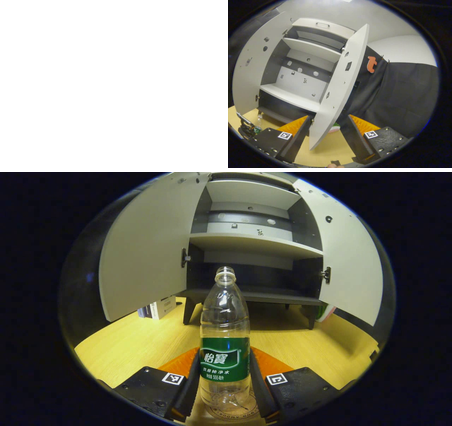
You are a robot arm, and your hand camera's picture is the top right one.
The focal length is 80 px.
- I'd like to know which is nearer the camera: the surface at x=295, y=113 or the surface at x=369, y=39.
- the surface at x=295, y=113
- please estimate depth for the surface at x=352, y=39
- 33.2 centimeters, roughly.
- Tell me the distance from the viewpoint to the surface at x=273, y=65.
- The depth is 37.8 centimeters.
- For my depth test, please say which of the surface at x=308, y=60 and the surface at x=360, y=120 is the farther object.
- My answer is the surface at x=308, y=60.
- In this image, is the surface at x=379, y=49 over 80 centimeters away from the camera?
- Yes
